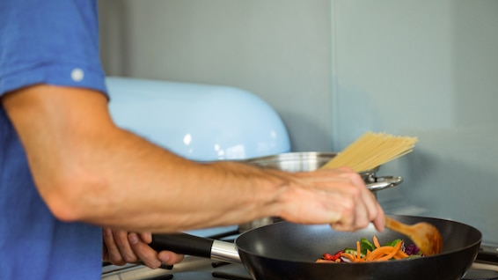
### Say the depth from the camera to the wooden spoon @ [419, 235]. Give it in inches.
About 71.4 inches.

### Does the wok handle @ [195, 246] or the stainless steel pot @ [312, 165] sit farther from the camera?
The stainless steel pot is the more distant one.

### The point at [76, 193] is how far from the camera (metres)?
About 1.320 metres from the camera.

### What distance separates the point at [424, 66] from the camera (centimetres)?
Approximately 219.5 centimetres.

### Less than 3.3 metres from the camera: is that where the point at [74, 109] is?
yep

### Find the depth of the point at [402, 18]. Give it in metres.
2.212 metres from the camera.

